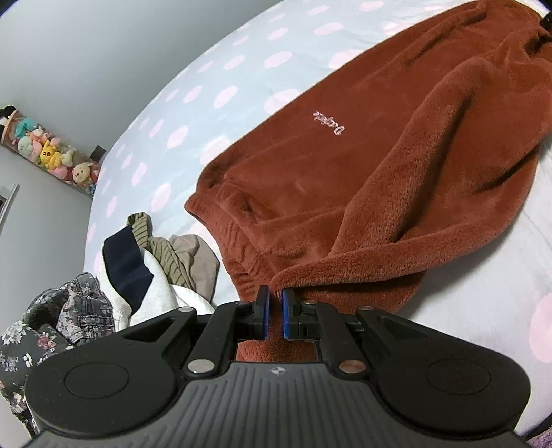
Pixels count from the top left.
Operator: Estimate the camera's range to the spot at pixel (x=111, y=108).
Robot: 1104 mm.
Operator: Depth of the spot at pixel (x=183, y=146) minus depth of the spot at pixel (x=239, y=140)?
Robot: 124 mm.
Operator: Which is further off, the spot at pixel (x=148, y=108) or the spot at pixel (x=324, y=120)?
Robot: The spot at pixel (x=148, y=108).
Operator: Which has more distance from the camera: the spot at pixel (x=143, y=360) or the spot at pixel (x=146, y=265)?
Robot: The spot at pixel (x=146, y=265).
